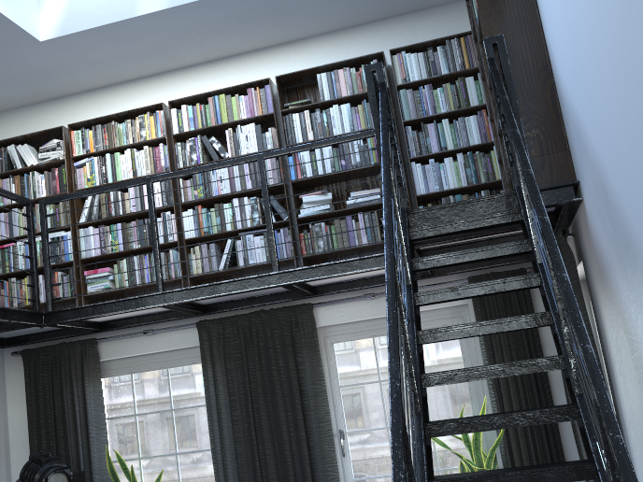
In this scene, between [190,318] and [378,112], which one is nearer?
[378,112]

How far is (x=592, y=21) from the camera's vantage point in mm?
2953

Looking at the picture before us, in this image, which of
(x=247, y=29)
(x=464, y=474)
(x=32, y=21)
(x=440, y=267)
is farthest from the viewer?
(x=247, y=29)

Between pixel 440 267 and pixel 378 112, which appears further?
pixel 378 112

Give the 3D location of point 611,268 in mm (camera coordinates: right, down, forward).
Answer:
(1227, 115, 3612)

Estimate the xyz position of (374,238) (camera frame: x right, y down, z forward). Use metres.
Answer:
(0.38, -0.02, 6.07)

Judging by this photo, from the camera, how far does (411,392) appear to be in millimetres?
3018

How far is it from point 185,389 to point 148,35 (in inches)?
110

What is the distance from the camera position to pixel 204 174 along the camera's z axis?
643 cm

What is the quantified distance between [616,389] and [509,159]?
125 centimetres

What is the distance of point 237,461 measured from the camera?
20.2 feet

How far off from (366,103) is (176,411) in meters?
2.86

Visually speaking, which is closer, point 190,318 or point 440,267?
point 440,267

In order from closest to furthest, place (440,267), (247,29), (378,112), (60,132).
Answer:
1. (440,267)
2. (378,112)
3. (247,29)
4. (60,132)

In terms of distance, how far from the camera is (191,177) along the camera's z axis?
6.72 meters

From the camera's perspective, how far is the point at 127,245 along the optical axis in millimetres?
6476

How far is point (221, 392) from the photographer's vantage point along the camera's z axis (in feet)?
20.6

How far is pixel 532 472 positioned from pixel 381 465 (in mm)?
3611

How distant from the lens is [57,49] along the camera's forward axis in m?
6.20

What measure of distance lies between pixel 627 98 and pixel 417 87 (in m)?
3.73

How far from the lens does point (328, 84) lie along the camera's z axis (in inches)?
250

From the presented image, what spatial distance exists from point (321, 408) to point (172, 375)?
1.32 m

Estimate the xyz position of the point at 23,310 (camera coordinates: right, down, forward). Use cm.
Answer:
(-202, 47, 551)
